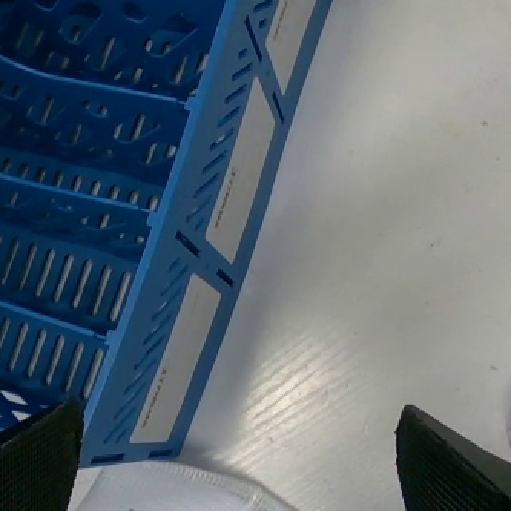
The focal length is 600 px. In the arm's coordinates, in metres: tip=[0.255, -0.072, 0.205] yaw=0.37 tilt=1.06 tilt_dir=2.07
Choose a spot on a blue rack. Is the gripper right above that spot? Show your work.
Blue rack: pixel (26, 158)
Where the gripper would land: (329, 429)
Gap right in the picture ≈ -0.201 m
Gap up in the picture ≈ 0.178 m
Picture right, in the arm's axes = (cos(yaw), sin(yaw)) = (cos(0.37), sin(0.37)) = (0.932, 0.362)
Picture up, in the arm's axes = (-sin(yaw), cos(yaw)) = (-0.362, 0.932)
Move = gap right · picture right + gap up · picture up = -0.201 · (0.932, 0.362) + 0.178 · (-0.362, 0.932) = (-0.252, 0.093) m
New position = tip + move = (0.255, -0.072) + (-0.252, 0.093) = (0.003, 0.021) m
Length of the move = √((-0.252)² + 0.093²) = 0.269 m
Lined up (within 0.02 m)? 0.269 ≥ 0.02, so no
